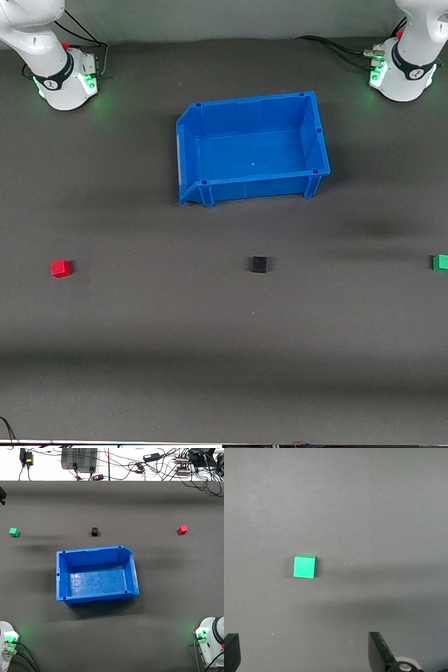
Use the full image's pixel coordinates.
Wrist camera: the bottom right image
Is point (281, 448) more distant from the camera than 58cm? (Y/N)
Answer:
N
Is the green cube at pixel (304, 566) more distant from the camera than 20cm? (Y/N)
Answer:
Y
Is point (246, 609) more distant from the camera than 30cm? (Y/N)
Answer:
Y
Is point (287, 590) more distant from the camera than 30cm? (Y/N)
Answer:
Y
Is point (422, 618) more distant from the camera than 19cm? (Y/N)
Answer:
Y
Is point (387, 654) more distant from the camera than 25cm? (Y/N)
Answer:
N
